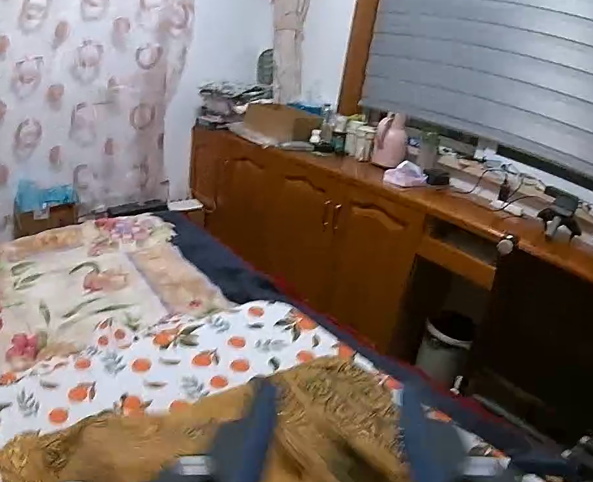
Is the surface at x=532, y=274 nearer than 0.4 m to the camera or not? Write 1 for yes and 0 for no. 0
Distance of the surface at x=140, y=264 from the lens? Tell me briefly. It's about 1.08 m away.
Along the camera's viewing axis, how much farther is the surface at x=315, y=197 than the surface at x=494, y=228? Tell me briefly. Roughly 0.47 m farther from the camera.
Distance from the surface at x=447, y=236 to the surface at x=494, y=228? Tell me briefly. Around 0.17 m, point to point.
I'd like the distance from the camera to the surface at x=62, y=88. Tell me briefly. 1.58 m, roughly.
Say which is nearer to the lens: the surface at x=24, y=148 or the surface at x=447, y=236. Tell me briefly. The surface at x=447, y=236, I think.
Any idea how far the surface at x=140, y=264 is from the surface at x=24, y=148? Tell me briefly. Estimated: 1.10 m.
